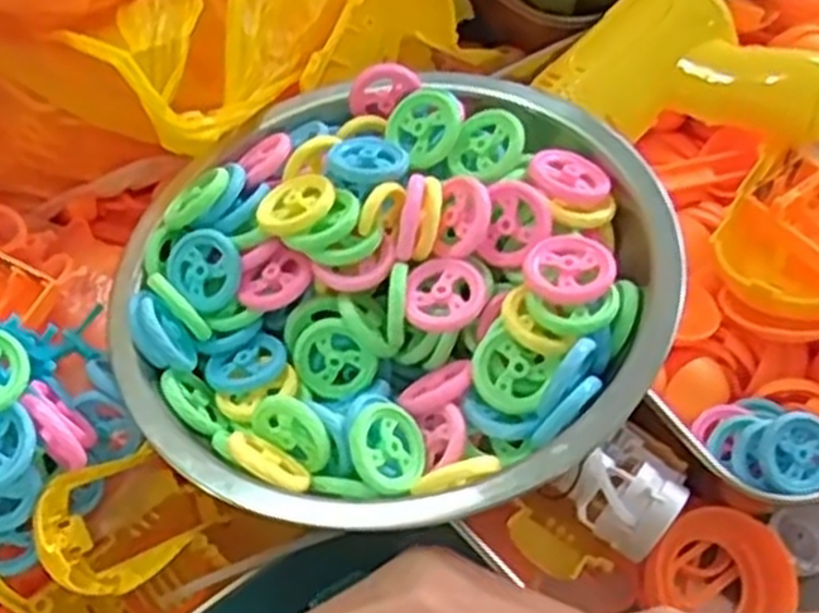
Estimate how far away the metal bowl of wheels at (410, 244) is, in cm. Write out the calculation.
Edge pixels: (109, 296), (684, 296)
Physical size ≈ 21.0 cm
Size in the image = 684 - 109 = 575 px
Focal length ≈ 950 px
Distance = focal length × physical size / size in the image = 950 × 21.0 / 575 = 34.7 cm
